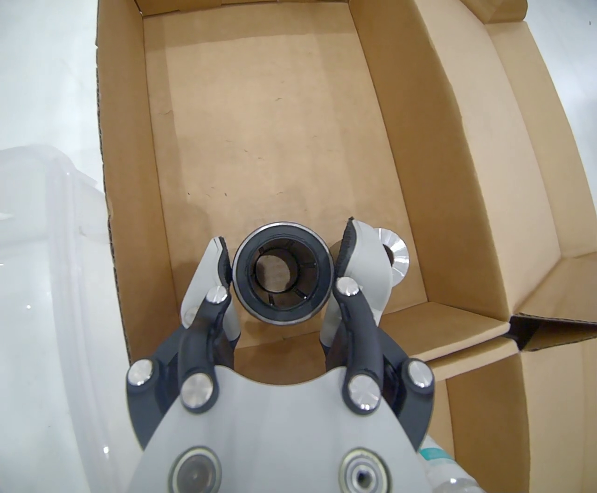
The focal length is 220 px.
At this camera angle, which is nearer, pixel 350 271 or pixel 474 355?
pixel 350 271

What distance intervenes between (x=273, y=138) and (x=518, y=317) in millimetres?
213

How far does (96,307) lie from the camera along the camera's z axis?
0.163 m

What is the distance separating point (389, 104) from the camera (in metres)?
0.190

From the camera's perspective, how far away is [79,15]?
0.186 meters

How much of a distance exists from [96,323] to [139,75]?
0.198 meters

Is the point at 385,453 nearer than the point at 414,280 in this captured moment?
Yes

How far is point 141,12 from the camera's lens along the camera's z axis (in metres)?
0.183

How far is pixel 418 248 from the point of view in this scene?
7.47 inches

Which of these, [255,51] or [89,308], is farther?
[255,51]

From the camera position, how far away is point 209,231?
6.91 inches

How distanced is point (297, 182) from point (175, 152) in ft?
0.335

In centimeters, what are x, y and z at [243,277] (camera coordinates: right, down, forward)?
(-2.4, 1.9, 10.6)

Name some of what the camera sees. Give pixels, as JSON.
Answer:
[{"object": "silver flanged metal disc", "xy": [393, 257]}]

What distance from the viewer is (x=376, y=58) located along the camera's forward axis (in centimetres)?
19.3

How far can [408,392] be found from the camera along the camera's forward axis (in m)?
0.062

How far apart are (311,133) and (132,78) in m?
0.143

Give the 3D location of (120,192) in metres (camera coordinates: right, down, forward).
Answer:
(-0.095, -0.025, 0.120)
